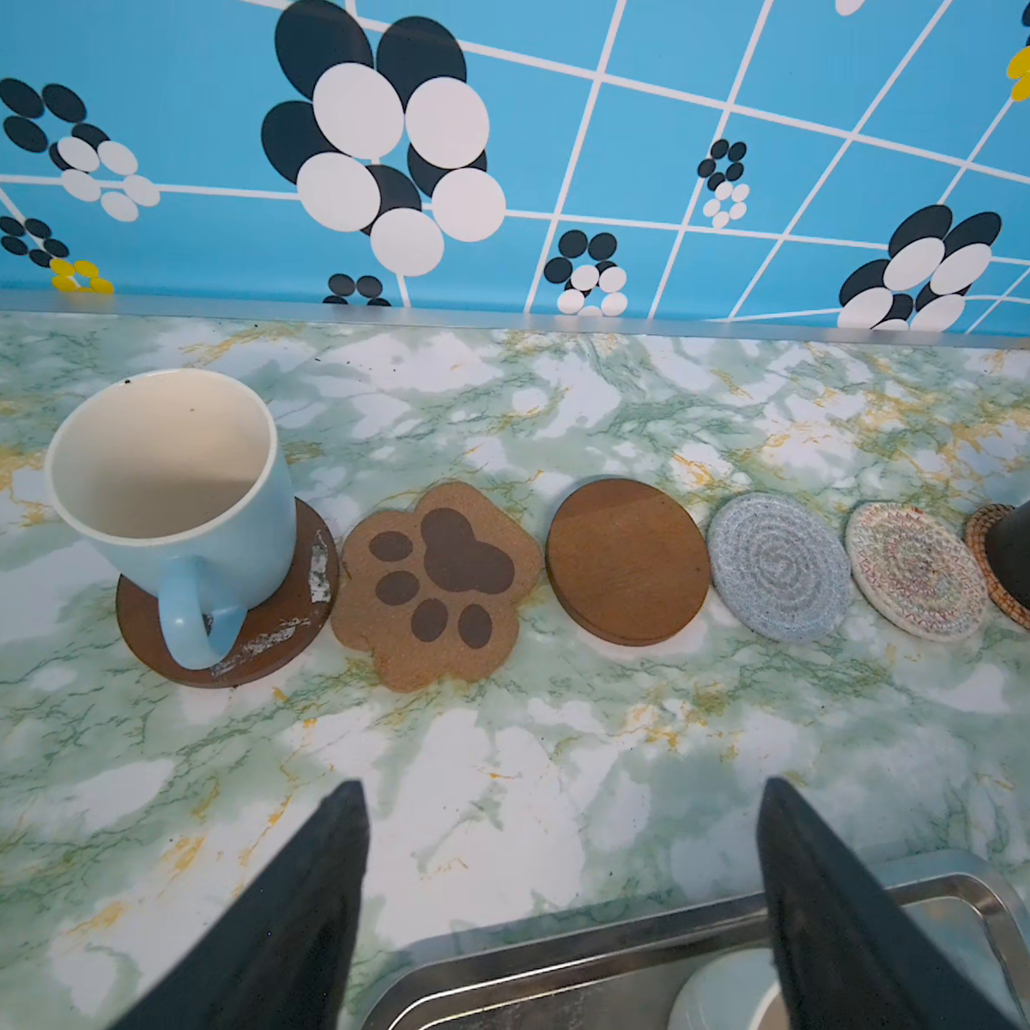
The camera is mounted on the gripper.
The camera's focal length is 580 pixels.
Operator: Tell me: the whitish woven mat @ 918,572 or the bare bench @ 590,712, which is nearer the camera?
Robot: bare bench
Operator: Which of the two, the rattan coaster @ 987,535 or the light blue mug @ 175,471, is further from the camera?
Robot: rattan coaster
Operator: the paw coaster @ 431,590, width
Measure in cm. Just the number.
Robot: 12.3
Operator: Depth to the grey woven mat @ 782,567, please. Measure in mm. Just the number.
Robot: 403
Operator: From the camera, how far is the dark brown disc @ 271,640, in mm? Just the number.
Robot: 317
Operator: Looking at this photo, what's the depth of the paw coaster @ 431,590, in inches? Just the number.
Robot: 13.8
